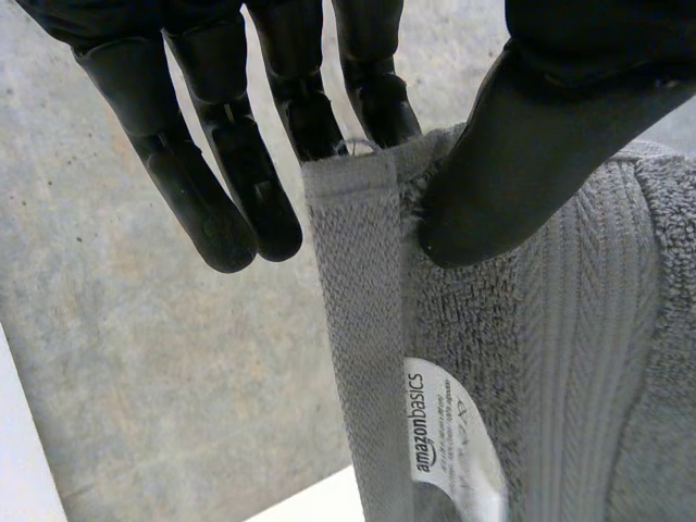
Camera-to-surface at (x=230, y=344) range? Measure in inches. Answer in JSON.
Answer:
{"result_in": 25.4}
Determine whether the surface at (x=273, y=266) is located at a distance greater than 17 inches from the camera. Answer in JSON.
Answer:
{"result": true}
From the camera's point of view, which is nearer: the surface at (x=407, y=82) or the surface at (x=100, y=440)? Answer in JSON.
Answer:
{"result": "surface at (x=100, y=440)"}
